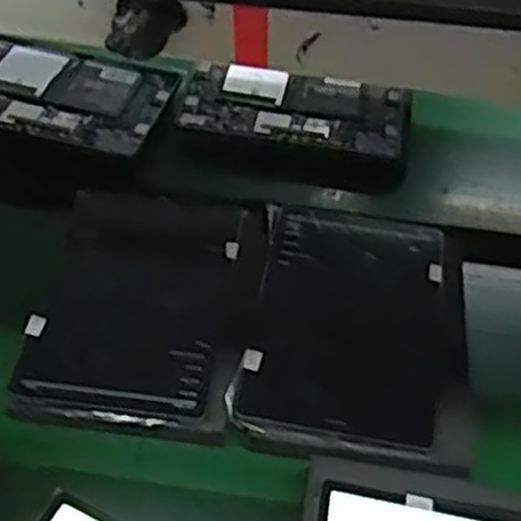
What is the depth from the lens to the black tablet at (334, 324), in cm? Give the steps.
Edge pixels: (348, 213), (348, 457)
True size across the view ≈ 22.6 cm
Size in pixels = 457 - 213 = 244 px
Focal length ≈ 860 px
Distance from the camera = focal length * true size / size in pixels = 860 * 22.6 / 244 = 79.7 cm
